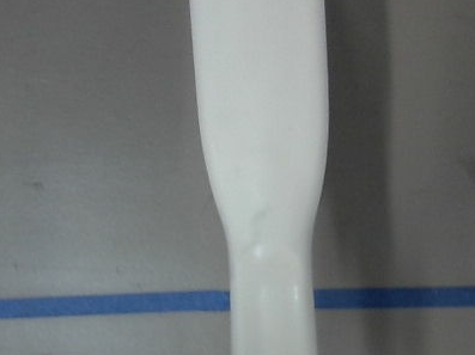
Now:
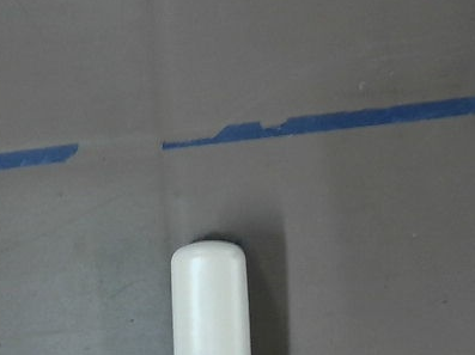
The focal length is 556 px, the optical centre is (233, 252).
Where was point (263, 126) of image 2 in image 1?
out of view
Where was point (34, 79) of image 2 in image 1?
out of view
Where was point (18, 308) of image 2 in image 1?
out of view
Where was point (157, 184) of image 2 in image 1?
out of view
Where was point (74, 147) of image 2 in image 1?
out of view
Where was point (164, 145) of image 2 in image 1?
out of view
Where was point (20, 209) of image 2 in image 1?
out of view
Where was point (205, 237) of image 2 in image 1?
out of view
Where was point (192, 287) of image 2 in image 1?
out of view
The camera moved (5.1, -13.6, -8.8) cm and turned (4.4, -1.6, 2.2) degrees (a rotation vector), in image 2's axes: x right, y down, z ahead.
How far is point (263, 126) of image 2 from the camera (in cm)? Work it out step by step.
Same point in image 1: out of view, so can't triangulate
Estimated depth ≈ 33.7 cm
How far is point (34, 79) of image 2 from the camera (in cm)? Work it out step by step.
Same point in image 1: out of view, so can't triangulate
Estimated depth ≈ 34.6 cm
